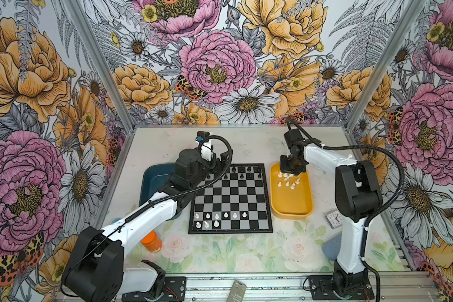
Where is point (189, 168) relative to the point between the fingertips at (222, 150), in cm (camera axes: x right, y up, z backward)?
-8.2, -4.5, 20.0
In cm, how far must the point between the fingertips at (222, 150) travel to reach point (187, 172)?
22.7
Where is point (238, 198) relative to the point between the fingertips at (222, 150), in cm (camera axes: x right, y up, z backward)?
6.0, -20.0, -12.8
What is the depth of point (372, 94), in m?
1.081
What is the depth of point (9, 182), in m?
0.588
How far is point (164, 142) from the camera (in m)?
1.176
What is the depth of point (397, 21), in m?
0.874
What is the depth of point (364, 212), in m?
0.567
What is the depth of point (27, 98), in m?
0.637
